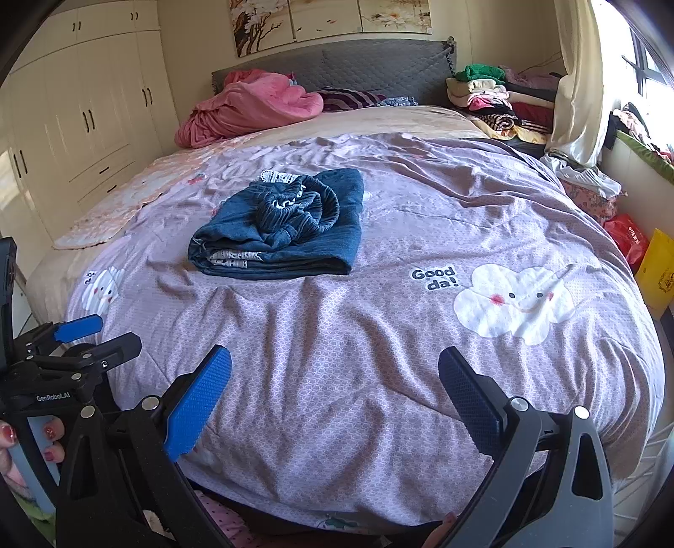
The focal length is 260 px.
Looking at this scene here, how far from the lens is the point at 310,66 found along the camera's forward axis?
1.624 m

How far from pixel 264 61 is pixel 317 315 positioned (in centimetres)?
248.4

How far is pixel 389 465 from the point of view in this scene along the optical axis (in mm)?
143

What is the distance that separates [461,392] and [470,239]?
0.233m

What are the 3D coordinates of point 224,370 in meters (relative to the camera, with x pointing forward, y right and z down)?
(0.105, -0.050, 0.042)

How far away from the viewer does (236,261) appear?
27.2 centimetres

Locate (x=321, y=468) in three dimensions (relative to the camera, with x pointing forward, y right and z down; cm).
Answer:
(15.3, -1.0, 14.1)

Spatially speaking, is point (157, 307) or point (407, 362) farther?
point (157, 307)

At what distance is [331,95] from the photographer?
1476 mm

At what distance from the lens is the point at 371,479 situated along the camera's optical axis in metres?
0.141

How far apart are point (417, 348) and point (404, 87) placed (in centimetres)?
212.3

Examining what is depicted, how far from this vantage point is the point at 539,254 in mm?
242

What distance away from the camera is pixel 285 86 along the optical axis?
1.250 m

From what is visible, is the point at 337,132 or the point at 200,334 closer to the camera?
the point at 200,334

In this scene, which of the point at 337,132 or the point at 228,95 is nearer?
the point at 337,132

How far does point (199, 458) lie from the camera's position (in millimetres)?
185

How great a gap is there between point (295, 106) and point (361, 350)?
1.523 m
